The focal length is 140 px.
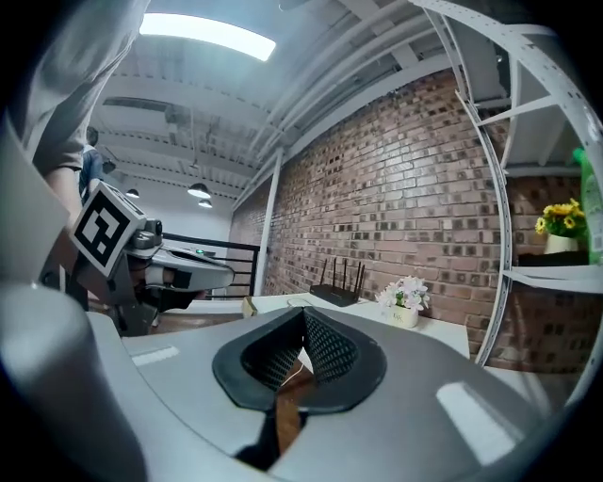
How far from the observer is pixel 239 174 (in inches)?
124.96

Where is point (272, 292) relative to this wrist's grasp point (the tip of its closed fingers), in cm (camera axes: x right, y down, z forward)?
(-39.8, 66.4, 162.9)

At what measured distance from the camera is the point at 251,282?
191.7 cm

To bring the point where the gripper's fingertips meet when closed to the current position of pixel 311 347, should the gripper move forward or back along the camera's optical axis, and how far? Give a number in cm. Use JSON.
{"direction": "back", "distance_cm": 1.8}

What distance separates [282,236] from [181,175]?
4.513 meters

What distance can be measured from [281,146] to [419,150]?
2002mm

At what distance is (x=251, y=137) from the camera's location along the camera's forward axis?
2256mm

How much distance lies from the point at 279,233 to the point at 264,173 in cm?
173.6

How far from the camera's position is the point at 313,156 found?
58.59 inches

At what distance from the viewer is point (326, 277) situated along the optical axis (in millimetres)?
1066

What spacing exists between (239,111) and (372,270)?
7.801ft

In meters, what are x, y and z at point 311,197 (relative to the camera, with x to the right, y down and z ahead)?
(0.073, -0.401, 1.396)

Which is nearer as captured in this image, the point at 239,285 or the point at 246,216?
the point at 239,285

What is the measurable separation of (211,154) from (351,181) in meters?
3.437

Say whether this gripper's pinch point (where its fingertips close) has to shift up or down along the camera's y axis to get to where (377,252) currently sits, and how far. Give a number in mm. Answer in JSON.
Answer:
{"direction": "down", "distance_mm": 40}

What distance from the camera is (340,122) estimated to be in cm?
118.5

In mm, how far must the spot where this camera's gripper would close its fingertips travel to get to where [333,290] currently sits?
729

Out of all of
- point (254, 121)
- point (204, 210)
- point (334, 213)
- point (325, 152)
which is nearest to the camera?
point (334, 213)

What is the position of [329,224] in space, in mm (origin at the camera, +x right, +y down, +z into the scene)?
(205, -101, 1137)

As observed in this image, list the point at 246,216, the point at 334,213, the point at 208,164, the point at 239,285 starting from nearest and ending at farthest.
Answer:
the point at 334,213 → the point at 239,285 → the point at 208,164 → the point at 246,216

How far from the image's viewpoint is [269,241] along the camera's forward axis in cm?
204.6

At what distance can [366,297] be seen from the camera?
30.47 inches

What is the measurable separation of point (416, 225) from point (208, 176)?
5.110 meters

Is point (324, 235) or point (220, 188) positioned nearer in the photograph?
point (324, 235)

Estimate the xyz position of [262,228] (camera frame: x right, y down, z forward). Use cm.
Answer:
(-73.3, -15.2, 242.6)

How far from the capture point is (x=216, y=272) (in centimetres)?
14.4

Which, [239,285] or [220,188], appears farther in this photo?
[220,188]
